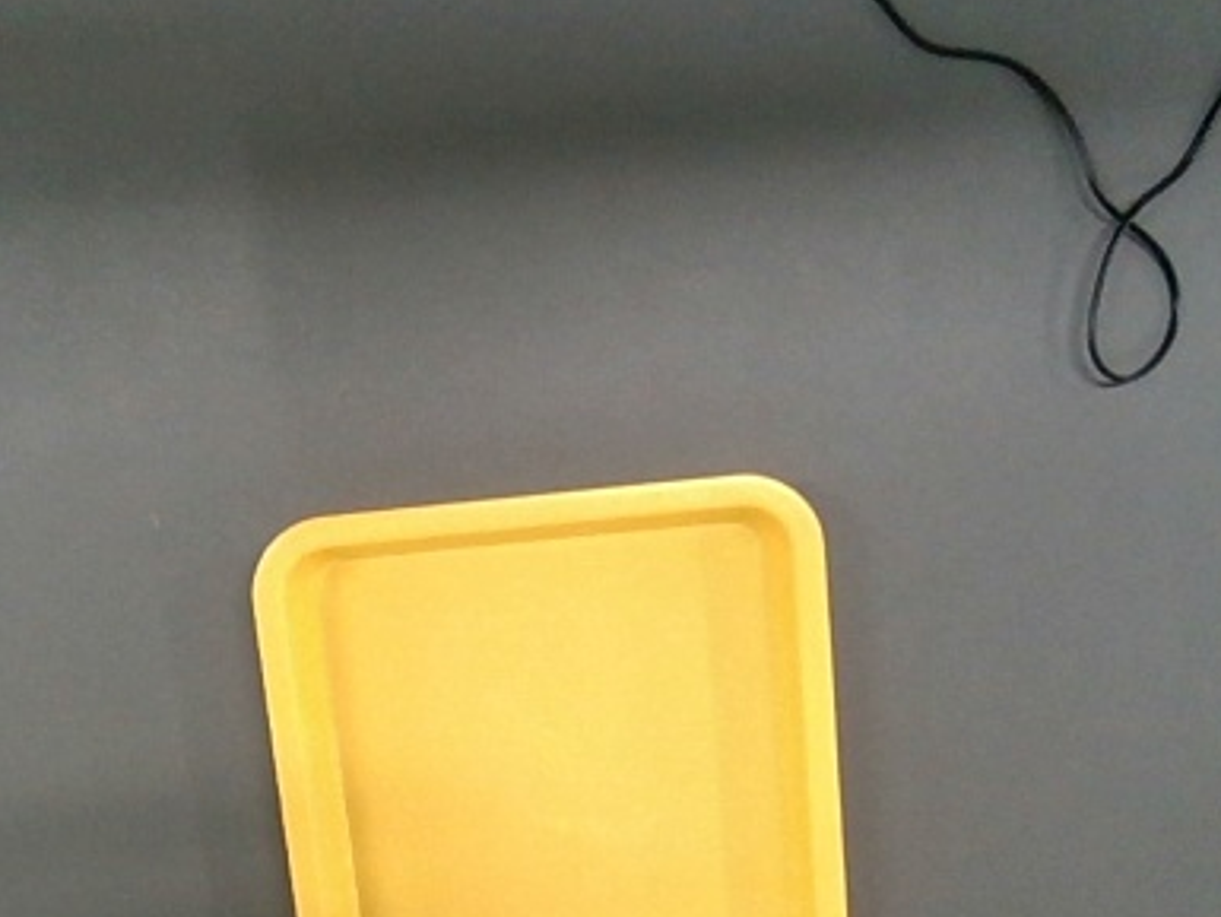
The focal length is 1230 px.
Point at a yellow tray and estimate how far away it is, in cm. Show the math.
Position in the image: (550, 813)
Edge pixels: (291, 856), (843, 802)
Size in the image = √((843 - 291)² + (856 - 802)²) = 555 px
True size ≈ 26.5 cm
Depth = focal length · true size / size in the image = 1230 · 26.5 / 555 = 58.7 cm
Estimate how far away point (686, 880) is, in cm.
61.6
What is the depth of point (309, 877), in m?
0.591
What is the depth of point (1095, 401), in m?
0.575
